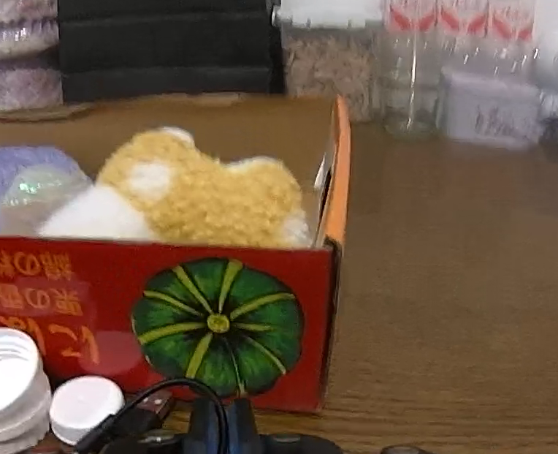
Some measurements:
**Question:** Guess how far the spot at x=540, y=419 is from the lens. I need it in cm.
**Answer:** 19.5

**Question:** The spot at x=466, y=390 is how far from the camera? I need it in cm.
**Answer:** 21.2

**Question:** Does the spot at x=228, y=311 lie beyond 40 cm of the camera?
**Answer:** no

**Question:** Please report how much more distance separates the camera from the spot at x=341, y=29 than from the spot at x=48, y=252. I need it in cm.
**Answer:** 38.8

